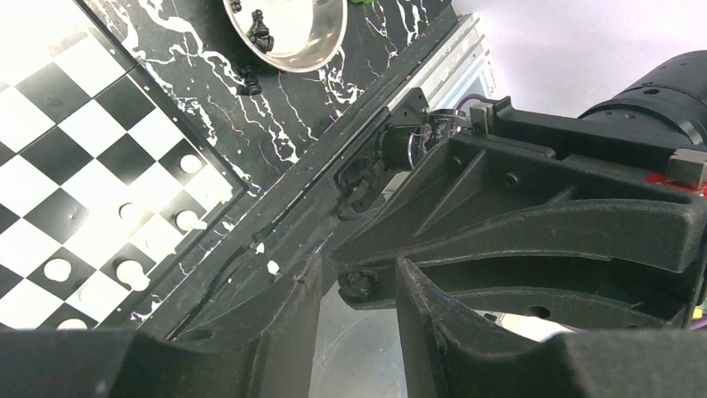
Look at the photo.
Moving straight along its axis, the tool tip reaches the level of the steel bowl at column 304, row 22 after 349 millimetres.
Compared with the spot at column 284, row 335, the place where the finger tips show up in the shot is higher.
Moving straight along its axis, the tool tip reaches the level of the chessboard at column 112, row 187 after 133 millimetres.
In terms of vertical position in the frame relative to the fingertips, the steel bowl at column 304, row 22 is further up.
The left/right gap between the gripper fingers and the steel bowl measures 62 millimetres to the left.
